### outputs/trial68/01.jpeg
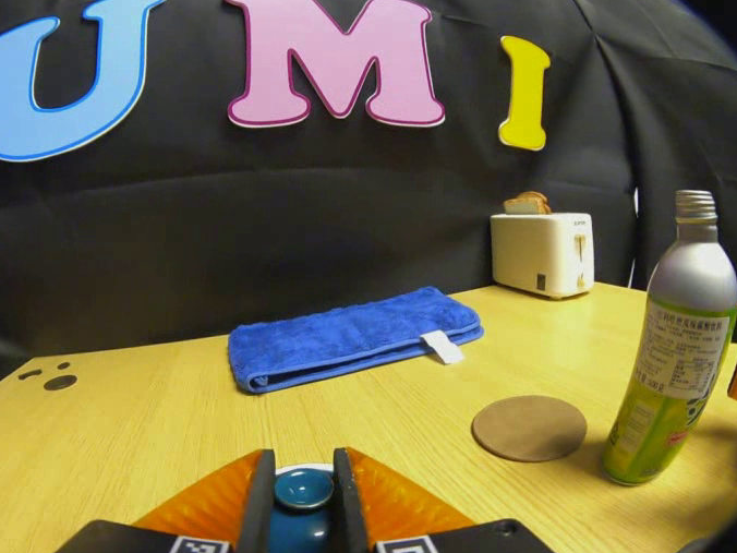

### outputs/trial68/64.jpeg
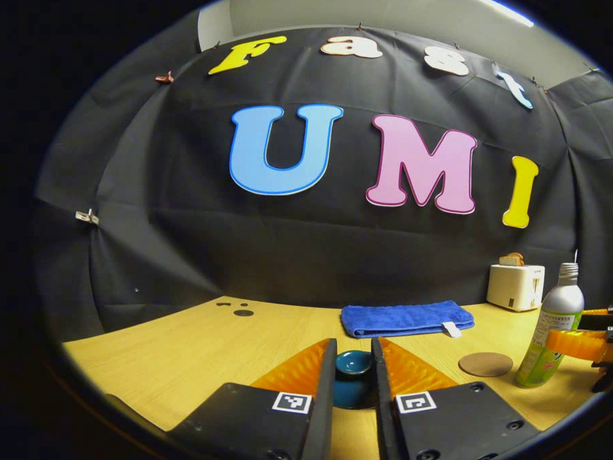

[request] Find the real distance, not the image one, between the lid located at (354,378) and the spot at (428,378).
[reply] 4.7 cm
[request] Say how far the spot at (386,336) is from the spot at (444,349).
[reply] 12.4 cm
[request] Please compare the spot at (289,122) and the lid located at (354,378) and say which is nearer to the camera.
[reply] the lid located at (354,378)
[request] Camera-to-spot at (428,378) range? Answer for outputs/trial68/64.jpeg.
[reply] 6.3 cm
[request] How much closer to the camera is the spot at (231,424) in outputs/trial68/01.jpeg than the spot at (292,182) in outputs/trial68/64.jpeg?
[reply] 30.5 cm
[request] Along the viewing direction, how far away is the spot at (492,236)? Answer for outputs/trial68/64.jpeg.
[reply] 50.0 cm
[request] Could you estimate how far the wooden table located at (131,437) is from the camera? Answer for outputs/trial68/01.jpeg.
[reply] 21.5 cm
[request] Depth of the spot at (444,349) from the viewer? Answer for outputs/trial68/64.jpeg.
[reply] 27.0 cm
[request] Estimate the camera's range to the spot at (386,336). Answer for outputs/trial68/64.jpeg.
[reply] 36.2 cm
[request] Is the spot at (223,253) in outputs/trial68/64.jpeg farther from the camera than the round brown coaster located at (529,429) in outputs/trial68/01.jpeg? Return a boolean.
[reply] true
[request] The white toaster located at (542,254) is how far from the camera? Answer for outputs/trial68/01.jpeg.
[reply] 55.4 cm
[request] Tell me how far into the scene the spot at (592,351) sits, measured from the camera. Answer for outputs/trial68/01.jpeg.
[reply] 33.9 cm
